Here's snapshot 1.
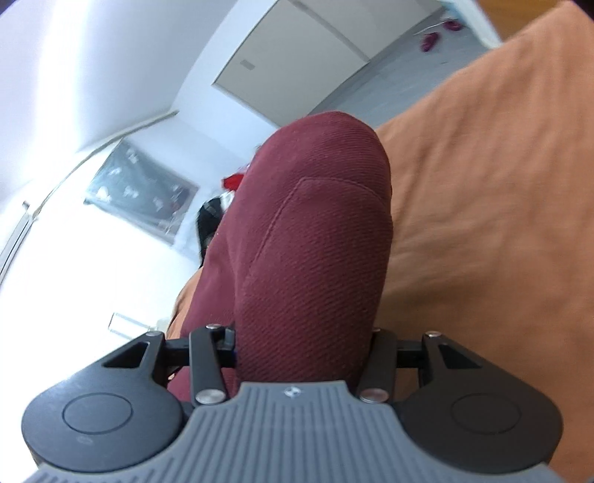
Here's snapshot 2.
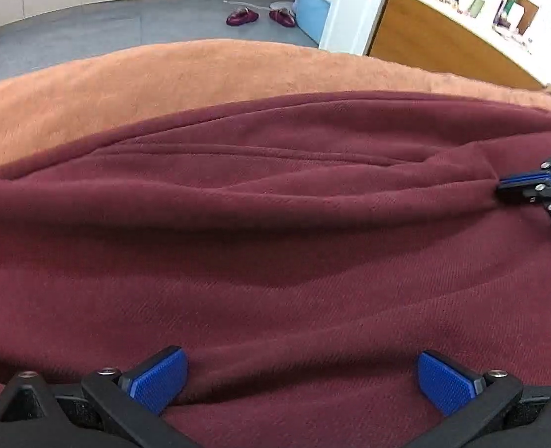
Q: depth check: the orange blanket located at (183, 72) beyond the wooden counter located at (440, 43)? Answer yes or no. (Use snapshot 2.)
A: no
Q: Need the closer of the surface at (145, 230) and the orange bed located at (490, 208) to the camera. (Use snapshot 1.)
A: the orange bed located at (490, 208)
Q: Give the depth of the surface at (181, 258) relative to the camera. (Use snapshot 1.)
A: 2.39 m
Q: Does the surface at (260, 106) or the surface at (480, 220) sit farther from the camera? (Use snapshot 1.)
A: the surface at (260, 106)
